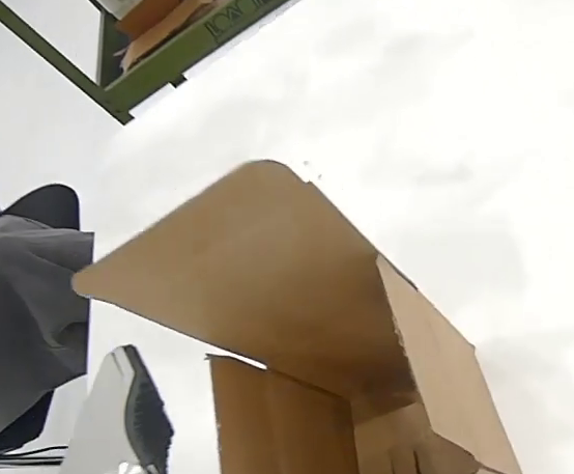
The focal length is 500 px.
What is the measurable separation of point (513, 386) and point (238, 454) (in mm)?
140

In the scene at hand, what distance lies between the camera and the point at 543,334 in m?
0.23

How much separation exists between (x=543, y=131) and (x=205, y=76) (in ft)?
1.17

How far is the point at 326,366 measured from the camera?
24.3cm

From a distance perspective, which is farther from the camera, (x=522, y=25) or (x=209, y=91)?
(x=209, y=91)

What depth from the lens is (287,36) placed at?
49.2 centimetres

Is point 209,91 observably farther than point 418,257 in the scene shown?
Yes

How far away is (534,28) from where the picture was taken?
32.9cm

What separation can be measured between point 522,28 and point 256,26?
0.67 metres

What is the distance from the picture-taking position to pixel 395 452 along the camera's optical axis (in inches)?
9.77

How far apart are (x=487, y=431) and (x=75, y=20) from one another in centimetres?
284.7

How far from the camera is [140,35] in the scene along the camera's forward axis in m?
1.04

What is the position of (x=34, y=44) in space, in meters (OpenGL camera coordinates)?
(-0.405, 0.310, -0.950)

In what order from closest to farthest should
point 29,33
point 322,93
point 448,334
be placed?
1. point 448,334
2. point 322,93
3. point 29,33

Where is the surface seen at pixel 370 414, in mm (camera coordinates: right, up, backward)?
(44, -99, -267)

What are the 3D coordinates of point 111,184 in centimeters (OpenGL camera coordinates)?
(-17.3, 5.0, -55.8)

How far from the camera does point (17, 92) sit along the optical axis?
8.683 ft

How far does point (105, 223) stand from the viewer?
1.748 feet

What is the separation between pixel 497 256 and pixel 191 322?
0.17 m

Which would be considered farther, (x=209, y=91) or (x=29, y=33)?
(x=29, y=33)

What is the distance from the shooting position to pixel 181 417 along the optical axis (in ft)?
1.19

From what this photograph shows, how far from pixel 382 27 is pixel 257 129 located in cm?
13.4

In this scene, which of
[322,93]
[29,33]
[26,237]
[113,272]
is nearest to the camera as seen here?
[113,272]
